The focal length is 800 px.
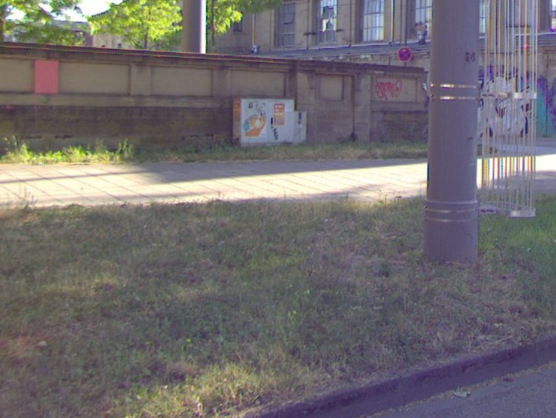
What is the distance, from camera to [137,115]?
14158 millimetres

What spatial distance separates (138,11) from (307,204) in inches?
818

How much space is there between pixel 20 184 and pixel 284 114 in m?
6.10

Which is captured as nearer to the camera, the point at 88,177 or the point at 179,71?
the point at 88,177

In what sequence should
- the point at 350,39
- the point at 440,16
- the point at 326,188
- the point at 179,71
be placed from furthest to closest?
the point at 350,39 > the point at 179,71 > the point at 326,188 > the point at 440,16

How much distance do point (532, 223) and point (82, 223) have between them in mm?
4190

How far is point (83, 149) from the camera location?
1346 centimetres

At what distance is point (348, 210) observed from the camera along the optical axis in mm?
8428

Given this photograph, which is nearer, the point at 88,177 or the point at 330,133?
the point at 88,177

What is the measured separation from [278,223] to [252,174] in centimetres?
328

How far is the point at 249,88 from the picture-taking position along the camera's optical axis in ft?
50.0

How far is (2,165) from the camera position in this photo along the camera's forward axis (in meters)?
11.7

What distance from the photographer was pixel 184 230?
23.7ft

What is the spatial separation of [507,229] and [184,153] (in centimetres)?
697

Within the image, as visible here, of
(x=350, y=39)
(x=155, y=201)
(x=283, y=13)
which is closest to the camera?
(x=155, y=201)

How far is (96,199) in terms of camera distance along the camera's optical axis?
29.4ft

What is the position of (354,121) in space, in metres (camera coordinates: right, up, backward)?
(1.57, 1.72, -16.40)

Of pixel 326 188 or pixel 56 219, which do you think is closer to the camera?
pixel 56 219

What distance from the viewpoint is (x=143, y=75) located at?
14.2m

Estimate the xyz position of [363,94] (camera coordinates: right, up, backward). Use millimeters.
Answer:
(1766, 2270, -16424)

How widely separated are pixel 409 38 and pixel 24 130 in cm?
2796

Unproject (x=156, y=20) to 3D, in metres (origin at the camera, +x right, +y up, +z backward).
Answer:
(-3.93, 5.96, -26.68)

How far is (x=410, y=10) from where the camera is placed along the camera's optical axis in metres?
38.5
